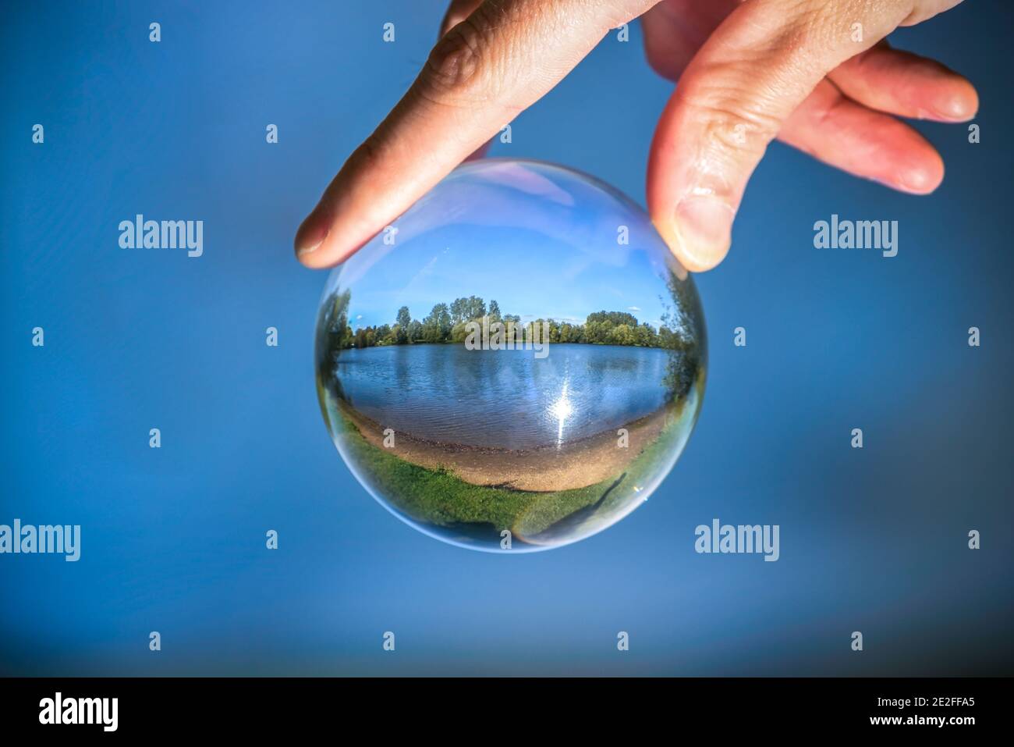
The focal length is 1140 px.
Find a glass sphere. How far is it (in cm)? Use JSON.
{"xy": [513, 359], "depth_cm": 23.0}
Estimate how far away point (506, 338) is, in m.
0.23
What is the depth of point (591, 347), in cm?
22.9
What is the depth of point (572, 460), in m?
0.23
